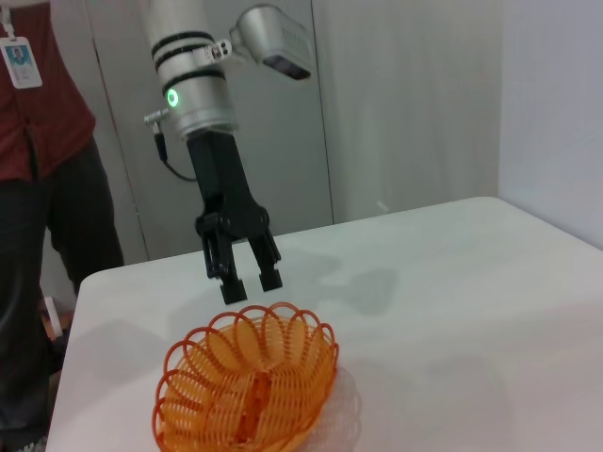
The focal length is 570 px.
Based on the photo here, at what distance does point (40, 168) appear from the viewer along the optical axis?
45.23 inches

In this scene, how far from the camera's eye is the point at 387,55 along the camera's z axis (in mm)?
1327

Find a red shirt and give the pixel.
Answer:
[66,124]

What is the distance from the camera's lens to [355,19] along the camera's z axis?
148.7cm

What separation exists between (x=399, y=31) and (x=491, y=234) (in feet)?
2.137

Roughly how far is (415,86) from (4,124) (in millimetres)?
812

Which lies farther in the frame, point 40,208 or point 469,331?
point 40,208

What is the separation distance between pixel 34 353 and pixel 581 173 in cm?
115.2

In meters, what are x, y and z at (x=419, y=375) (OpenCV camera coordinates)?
(0.098, 0.129, 0.500)

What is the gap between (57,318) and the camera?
6.540 ft

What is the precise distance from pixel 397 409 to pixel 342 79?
4.479ft

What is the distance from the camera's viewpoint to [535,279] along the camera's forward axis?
0.639 metres

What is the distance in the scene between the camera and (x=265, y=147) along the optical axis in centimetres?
206.6

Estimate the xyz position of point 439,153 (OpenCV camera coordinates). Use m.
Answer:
(0.268, -0.151, 1.167)

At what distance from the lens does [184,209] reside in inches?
82.11

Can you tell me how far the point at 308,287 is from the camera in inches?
25.94

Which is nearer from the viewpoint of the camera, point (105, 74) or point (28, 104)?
point (28, 104)

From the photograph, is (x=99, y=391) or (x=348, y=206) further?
(x=348, y=206)
